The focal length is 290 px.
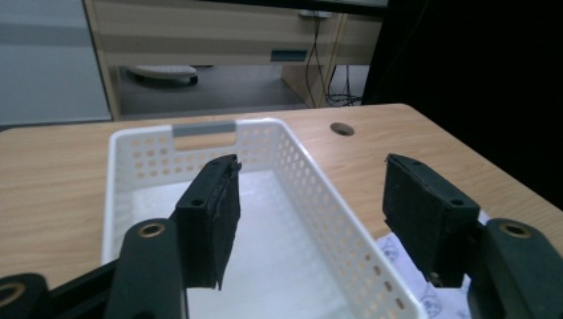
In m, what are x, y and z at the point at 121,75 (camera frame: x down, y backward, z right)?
(-0.541, -1.832, -1.025)

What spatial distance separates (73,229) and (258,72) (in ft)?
6.71

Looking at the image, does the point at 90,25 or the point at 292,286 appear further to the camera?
the point at 90,25

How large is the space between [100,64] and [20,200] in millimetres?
1091

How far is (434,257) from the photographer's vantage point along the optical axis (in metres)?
0.07

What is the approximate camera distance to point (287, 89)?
2052mm

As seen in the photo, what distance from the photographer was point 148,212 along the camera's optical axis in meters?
0.34

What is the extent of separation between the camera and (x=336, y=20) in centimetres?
151.5

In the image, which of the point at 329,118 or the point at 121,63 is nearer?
the point at 329,118

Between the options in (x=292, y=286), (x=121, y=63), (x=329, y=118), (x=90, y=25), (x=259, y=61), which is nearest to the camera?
(x=292, y=286)

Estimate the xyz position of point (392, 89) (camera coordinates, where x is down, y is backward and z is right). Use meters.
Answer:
(-0.347, -1.423, 0.547)

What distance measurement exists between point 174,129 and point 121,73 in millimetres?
1822

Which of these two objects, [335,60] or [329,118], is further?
[335,60]

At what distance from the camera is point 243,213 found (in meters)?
0.36

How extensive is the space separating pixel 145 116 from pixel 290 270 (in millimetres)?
1453

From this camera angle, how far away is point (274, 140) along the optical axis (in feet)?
1.33

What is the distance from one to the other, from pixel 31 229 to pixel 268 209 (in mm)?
259

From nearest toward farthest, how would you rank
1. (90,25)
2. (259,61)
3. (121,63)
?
(90,25) < (121,63) < (259,61)

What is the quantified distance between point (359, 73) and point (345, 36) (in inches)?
15.68

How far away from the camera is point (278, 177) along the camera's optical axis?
0.41m

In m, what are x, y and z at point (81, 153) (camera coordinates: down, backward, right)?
(-0.009, -0.408, -0.286)

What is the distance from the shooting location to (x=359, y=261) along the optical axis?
0.27 m

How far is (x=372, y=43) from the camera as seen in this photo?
1.69m
